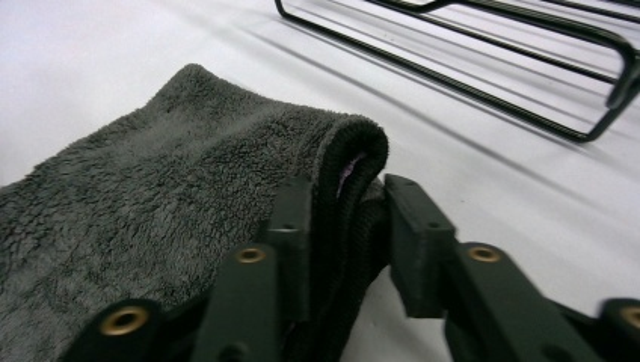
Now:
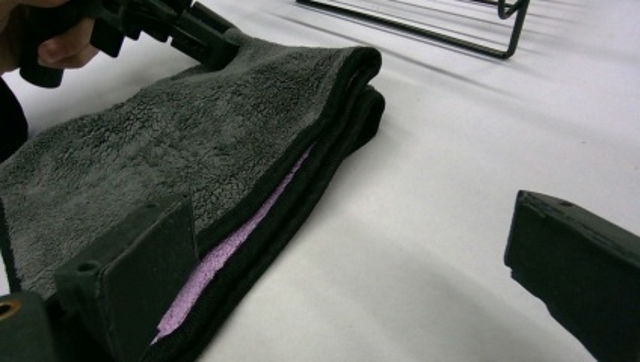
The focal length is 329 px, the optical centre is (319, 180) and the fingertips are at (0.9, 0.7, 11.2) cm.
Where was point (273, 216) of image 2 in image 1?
out of view
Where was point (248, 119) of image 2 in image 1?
[206, 246]
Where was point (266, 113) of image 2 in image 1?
[234, 236]
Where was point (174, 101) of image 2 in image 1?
[88, 205]
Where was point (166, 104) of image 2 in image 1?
[76, 209]
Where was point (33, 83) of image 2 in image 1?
out of view
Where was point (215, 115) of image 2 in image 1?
[154, 236]
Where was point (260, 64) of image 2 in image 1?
[223, 140]
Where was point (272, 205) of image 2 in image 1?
out of view
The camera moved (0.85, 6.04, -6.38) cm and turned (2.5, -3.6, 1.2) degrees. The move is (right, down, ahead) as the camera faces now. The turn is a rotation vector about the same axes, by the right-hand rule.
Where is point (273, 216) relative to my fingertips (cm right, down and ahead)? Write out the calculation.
Match in image 1: out of view, so can't triangulate
Estimated depth ≈ 15.4 cm
Right of the camera = (x − centre x) × depth / focal length = (273 − 319) × 15.4 / 329 = -2.2 cm
Down from the camera = (y − centre y) × depth / focal length = (216 − 180) × 15.4 / 329 = 1.7 cm
From the fingertips = (right, down, depth) − fingertips = (-2.2, 1.7, 15.4) − (0.9, 0.7, 11.2) = (-3.1, 1.0, 4.2) cm
If I closed now, would that point be between the fingertips? no
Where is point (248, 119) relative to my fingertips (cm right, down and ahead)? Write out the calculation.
Match in image 1: (206, 246)
Lens distortion: small
With the camera's turn undone = (206, 246) rotated by (-2.5, 3.6, -1.2) degrees = (229, 262)
Parallax in y = 262 − 119 = 143 px
Pixels from centre = 262 − 180 = 82 px
Depth = (focal length × move down − pixels from centre × move ahead) / parallax = (329 × 6.04 − 82 × (-6.38)) / 143 = (1987.16 − (-523.16)) / 143 = 2510.32 / 143 = 17.6 cm
Right of the camera = (x − centre x) × depth / focal length = (248 − 319) × 17.6 / 329 = -3.8 cm
Down from the camera = (y − centre y) × depth / focal length = (119 − 180) × 17.6 / 329 = -3.3 cm
From the fingertips = (right, down, depth) − fingertips = (-3.8, -3.3, 17.6) − (0.9, 0.7, 11.2) = (-4.7, -4.0, 6.4) cm
If I closed now, would that point be between the fingertips? no
